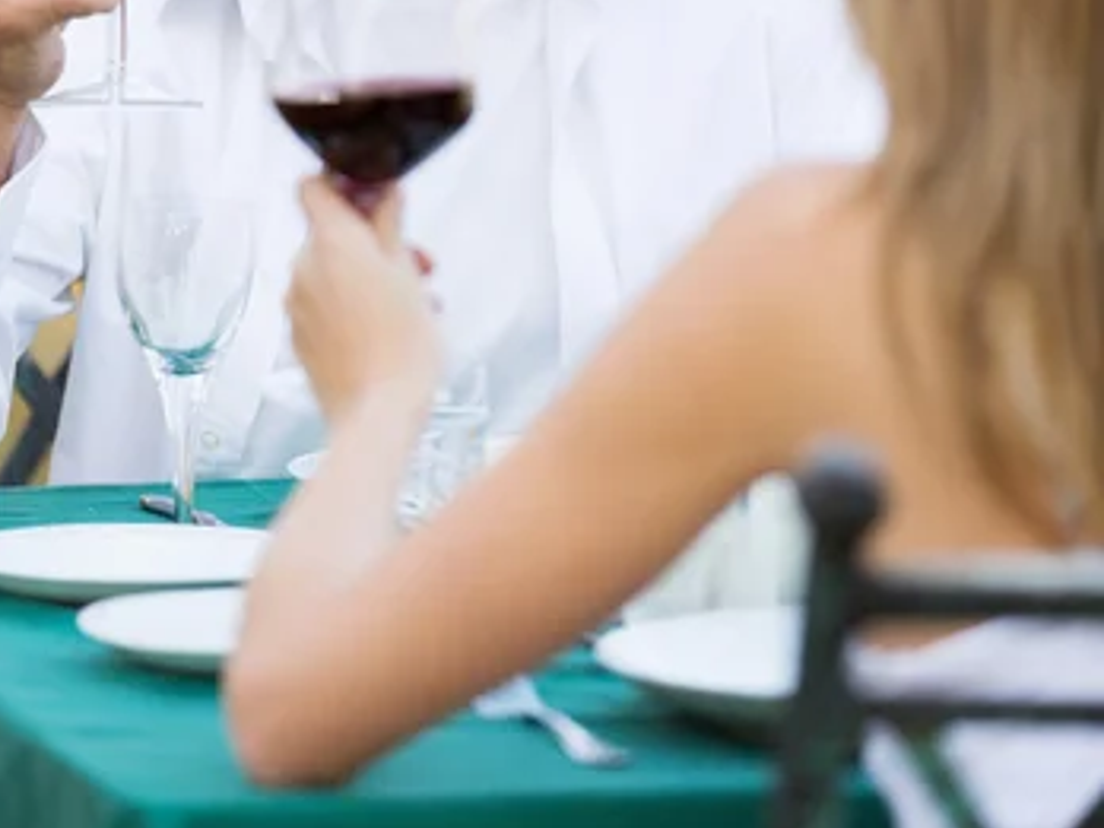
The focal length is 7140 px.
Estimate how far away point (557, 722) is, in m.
2.64
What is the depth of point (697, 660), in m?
2.67
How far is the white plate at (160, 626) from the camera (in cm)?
271.8
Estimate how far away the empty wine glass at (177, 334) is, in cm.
288.0
